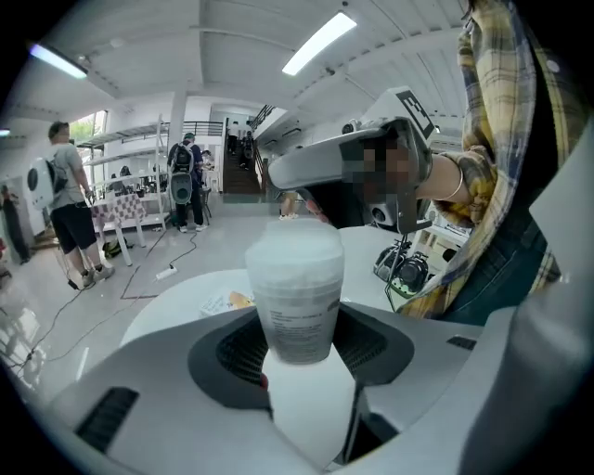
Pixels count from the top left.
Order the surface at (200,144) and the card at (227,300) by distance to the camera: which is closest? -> I'd say the card at (227,300).
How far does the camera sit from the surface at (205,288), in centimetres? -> About 31.6 centimetres.
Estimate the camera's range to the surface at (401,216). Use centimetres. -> It's about 12.0 centimetres away.
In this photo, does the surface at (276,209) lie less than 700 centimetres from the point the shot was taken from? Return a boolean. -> True
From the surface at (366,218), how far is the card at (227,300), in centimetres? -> Around 31.8 centimetres, point to point.
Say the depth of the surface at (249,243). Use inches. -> The surface at (249,243) sits about 77.2 inches away.
